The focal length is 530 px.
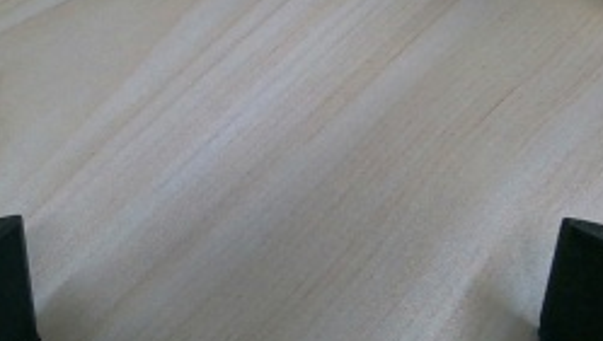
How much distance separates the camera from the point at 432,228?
11.1 cm

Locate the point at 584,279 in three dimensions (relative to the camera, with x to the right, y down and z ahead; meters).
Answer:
(0.040, 0.016, 0.080)

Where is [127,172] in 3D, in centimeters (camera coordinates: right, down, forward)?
(-3.7, 0.1, 10.9)

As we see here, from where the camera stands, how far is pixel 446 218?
11.2cm

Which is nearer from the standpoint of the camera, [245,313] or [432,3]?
[245,313]

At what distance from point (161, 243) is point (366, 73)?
0.208 ft

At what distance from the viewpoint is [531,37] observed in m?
0.140

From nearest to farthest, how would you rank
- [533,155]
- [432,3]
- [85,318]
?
1. [85,318]
2. [533,155]
3. [432,3]

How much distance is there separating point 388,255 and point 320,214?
0.62 inches

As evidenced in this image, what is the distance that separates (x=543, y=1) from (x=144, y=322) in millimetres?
128

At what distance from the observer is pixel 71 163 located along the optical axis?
0.358ft

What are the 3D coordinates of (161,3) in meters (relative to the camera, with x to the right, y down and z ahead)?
(-0.036, -0.043, 0.135)

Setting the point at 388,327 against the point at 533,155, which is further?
the point at 533,155

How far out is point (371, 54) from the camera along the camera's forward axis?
13.3 cm

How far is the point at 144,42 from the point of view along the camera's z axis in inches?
5.03

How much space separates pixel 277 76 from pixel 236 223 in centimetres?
3.9

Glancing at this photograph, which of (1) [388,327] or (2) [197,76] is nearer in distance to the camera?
(1) [388,327]

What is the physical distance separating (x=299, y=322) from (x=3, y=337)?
0.051 metres

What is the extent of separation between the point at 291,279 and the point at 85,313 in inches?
1.57

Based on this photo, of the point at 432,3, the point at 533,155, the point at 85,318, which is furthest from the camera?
the point at 432,3

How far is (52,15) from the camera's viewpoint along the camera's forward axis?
0.424ft

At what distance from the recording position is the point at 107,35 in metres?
0.128

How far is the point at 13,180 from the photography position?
0.106m
